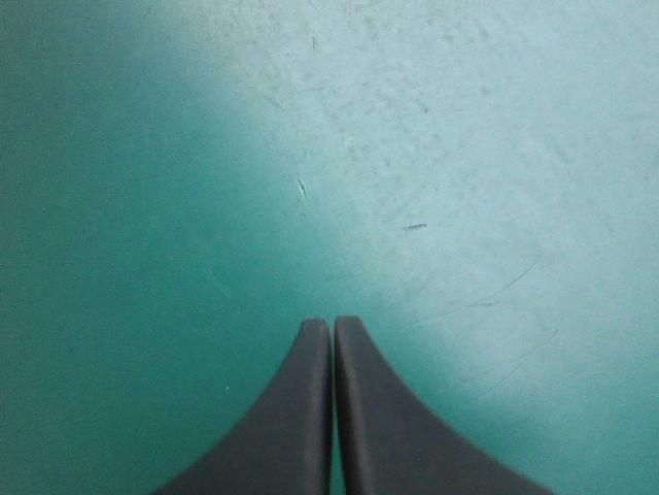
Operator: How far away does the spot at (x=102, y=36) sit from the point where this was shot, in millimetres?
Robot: Approx. 251 mm
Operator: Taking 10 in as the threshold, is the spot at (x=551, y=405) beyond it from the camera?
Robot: Nope
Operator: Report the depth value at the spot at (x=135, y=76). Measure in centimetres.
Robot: Approx. 24.4 cm
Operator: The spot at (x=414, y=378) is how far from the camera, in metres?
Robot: Approx. 0.196 m
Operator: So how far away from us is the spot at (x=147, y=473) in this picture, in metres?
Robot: Approx. 0.204 m
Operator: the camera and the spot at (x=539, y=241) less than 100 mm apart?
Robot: Nope
